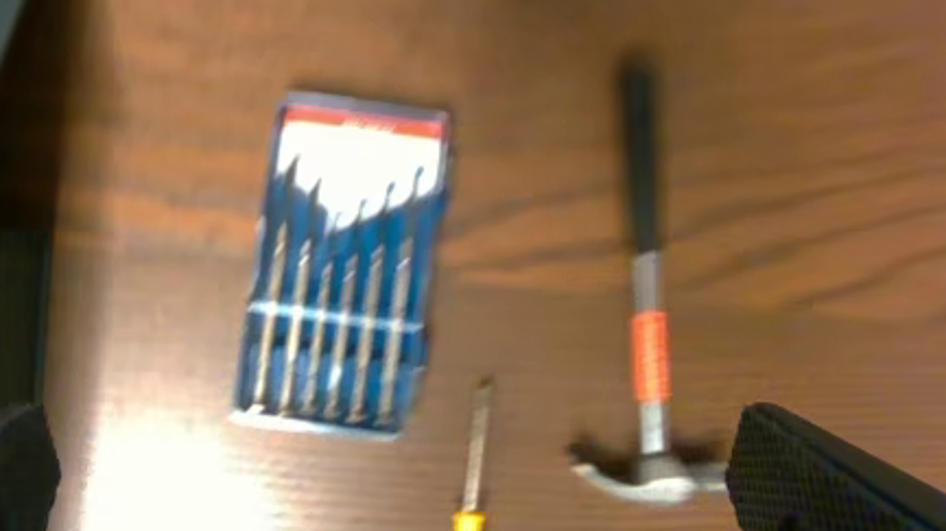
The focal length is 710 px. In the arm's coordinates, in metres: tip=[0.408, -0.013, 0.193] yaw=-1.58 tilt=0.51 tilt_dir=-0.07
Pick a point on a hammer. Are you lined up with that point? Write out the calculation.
Hammer: pixel (667, 475)
Going straight down, the gripper lands at: (370, 327)
Gap right in the image: about 0.120 m
Gap up in the image: about -0.058 m
Image right, in the arm's axes = (cos(yaw), sin(yaw)) = (cos(-1.58), sin(-1.58)) = (-0.009, -1.000)
Image up, in the arm's axes = (-sin(yaw), cos(yaw)) = (1.000, -0.009)
Move = gap right * image right + gap up * image up = 0.120 * (-0.009, -1.000) + (-0.058) * (1.000, -0.009) = (-0.059, -0.119) m
Target = tip + move = (0.408, -0.013) + (-0.059, -0.119) = (0.349, -0.132) m
Length of the move = sqrt((-0.059)^2 + (-0.119)^2) = 0.133 m
Lined up (within 0.02 m)? 0.133 >= 0.02, so no
